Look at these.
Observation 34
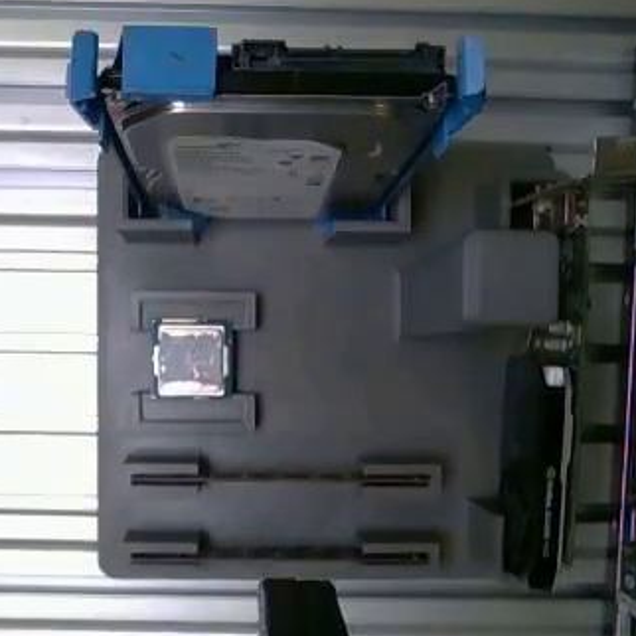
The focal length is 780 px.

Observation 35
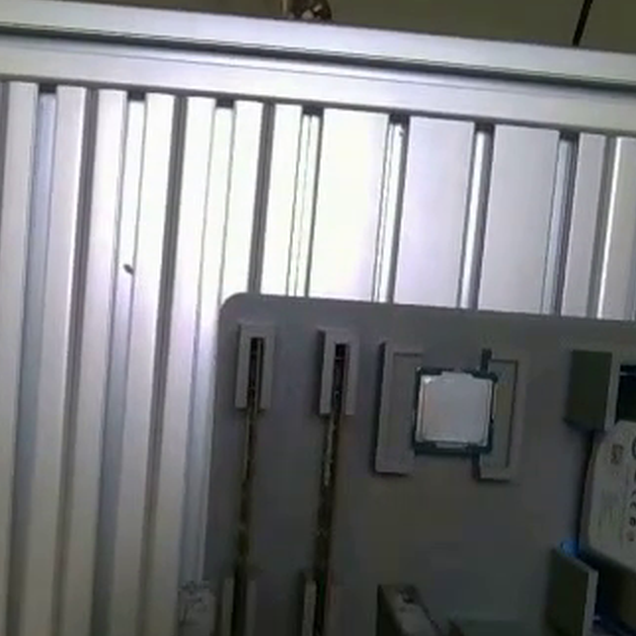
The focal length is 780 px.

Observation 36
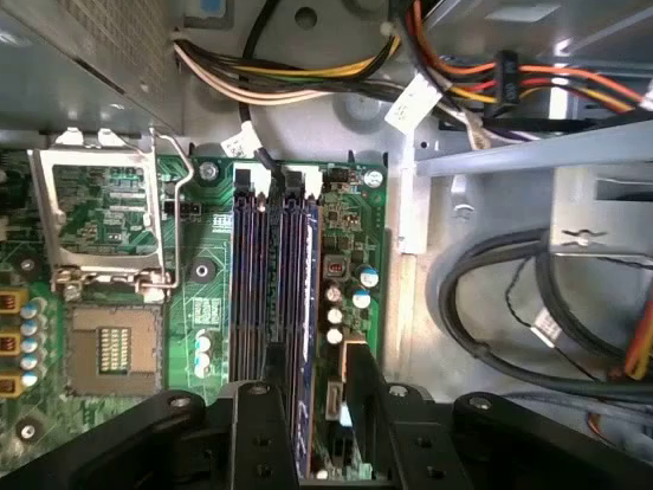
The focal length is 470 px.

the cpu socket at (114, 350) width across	4.0cm
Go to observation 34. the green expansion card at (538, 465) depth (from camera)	30.5cm
